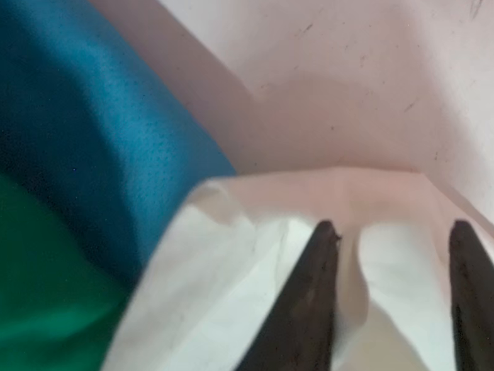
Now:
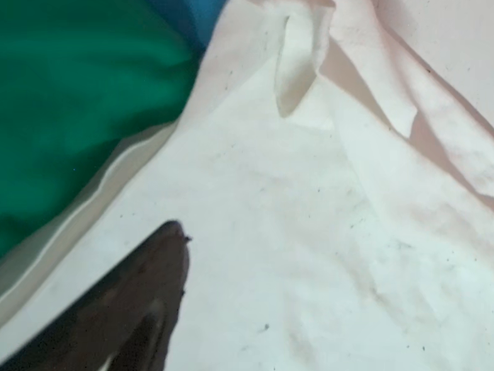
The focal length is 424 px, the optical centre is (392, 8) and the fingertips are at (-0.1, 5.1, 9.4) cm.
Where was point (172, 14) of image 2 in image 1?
[99, 217]
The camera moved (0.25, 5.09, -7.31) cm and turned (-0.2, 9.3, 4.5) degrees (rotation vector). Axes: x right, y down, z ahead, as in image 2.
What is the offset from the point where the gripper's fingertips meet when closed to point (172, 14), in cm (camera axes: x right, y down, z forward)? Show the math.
In image 1: (99, 217)
Lens distortion: small
Corrected for the turn = (99, 217) rotated by (0.2, -9.3, -4.5) degrees = (5, 272)
Disparity in y = 272 - 14 = 258 px
Pixels from centre = 272 - 8 = 264 px
Depth = (focal length * move down - pixels from centre * move ahead) / disparity = (424 * 5.09 - 264 * (-7.31)) / 258 = (2158.16 - (-1929.84)) / 258 = 4088 / 258 = 15.8 cm
Right of the camera = (x - centre x) * depth / focal length = (172 - 392) * 15.8 / 424 = -8.2 cm
Down from the camera = (y - centre y) * depth / focal length = (14 - 8) * 15.8 / 424 = 0.2 cm
Offset = (right, down, depth) - fingertips = (-8.2, 0.2, 15.8) - (-0.1, 5.1, 9.4) = (-8.1, -4.9, 6.4) cm
Between the fingers? no
